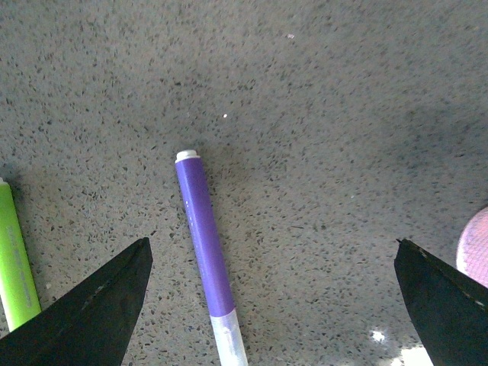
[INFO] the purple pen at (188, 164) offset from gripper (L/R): 41mm left
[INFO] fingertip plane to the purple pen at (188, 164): 82mm
